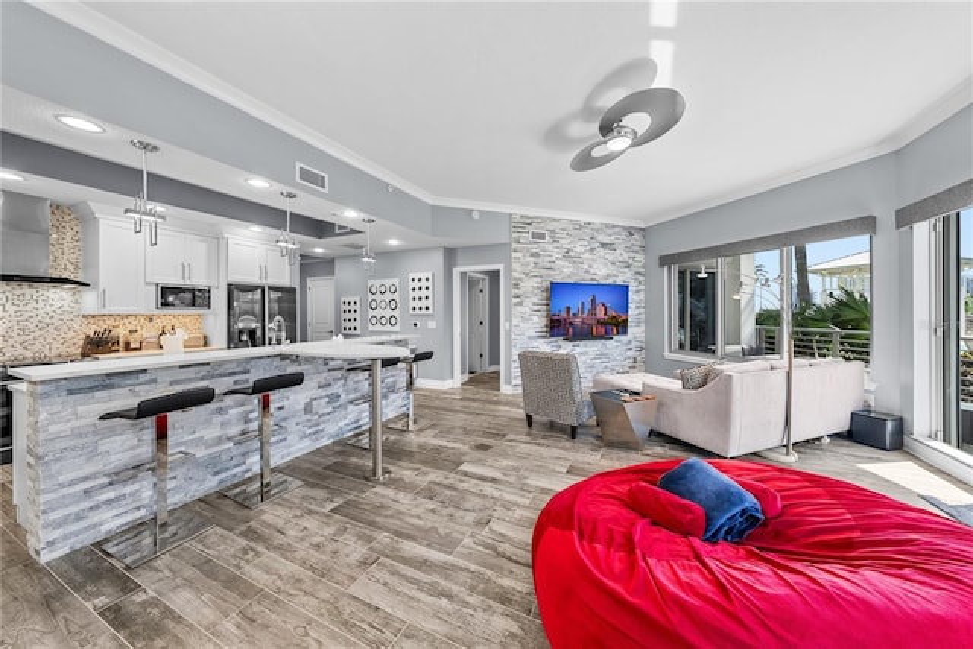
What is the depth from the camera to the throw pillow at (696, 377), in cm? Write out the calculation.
Opposite edges: (679, 375), (714, 368)
True size parallel to the image plane ≈ 33.4 cm
Apparent size = √((714 - 679)² + (375 - 368)²) = 36 px
Focal length ≈ 360 px
Distance = focal length · true size / apparent size = 360 · 33.4 / 36 = 334.0 cm
